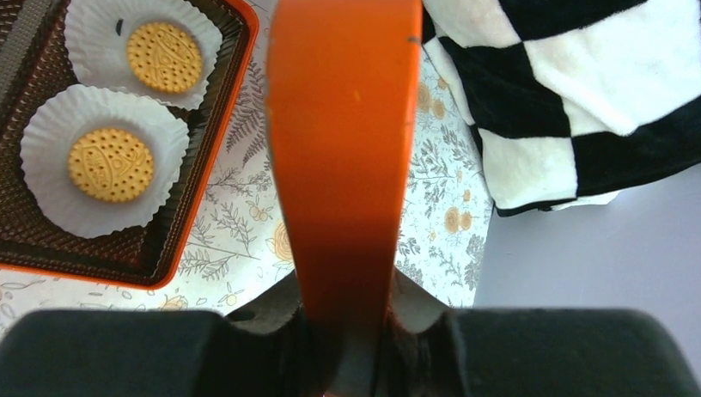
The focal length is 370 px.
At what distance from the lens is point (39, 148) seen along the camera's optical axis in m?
0.214

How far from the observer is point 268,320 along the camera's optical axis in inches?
2.86

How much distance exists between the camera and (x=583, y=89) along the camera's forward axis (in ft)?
1.318

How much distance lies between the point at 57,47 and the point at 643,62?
0.499 metres

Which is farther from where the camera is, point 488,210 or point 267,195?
point 488,210

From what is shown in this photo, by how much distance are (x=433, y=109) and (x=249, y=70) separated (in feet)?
0.902

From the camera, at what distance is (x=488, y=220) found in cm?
62.3

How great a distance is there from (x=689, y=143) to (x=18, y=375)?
0.619 m

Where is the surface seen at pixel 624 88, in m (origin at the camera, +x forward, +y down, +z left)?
(0.393, -0.117, -0.292)

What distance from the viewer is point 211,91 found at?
0.865 feet

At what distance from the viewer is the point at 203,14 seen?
0.886ft

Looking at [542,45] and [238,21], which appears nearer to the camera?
[238,21]

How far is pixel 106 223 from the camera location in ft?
0.767

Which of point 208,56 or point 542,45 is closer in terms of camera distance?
point 208,56

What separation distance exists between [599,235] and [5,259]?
68.2cm

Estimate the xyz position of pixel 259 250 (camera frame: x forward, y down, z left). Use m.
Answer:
(0.329, 0.046, 0.080)

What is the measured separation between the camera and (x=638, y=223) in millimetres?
545

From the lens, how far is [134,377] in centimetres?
3.4

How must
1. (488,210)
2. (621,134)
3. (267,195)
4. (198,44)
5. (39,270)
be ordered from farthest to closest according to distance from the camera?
(488,210), (621,134), (267,195), (198,44), (39,270)

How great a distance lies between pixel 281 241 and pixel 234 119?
11.5 centimetres

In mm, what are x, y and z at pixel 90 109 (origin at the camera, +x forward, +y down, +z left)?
(234, -57, 165)

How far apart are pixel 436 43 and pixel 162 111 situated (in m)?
0.360

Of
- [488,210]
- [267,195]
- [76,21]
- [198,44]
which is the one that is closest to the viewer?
[76,21]
